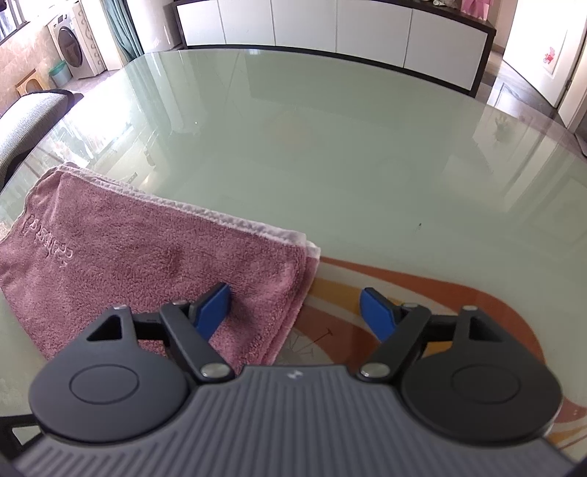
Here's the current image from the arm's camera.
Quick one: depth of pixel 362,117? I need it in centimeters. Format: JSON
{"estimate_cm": 25.2}
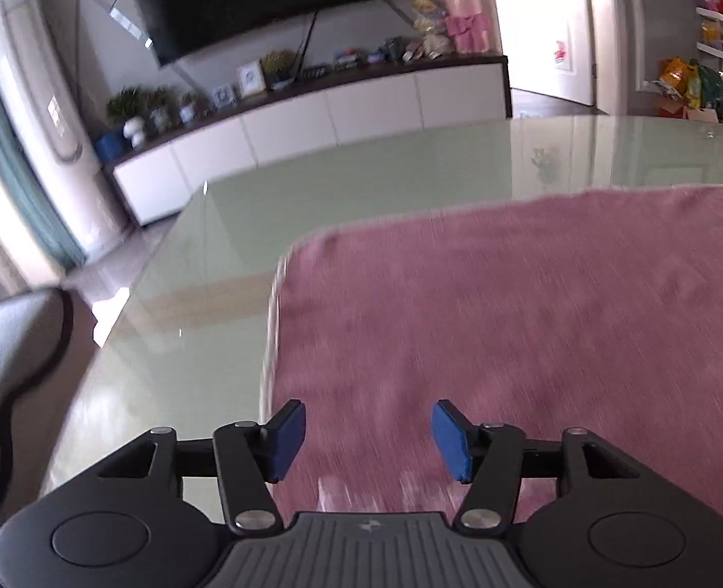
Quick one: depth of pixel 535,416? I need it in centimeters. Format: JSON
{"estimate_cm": 18.3}
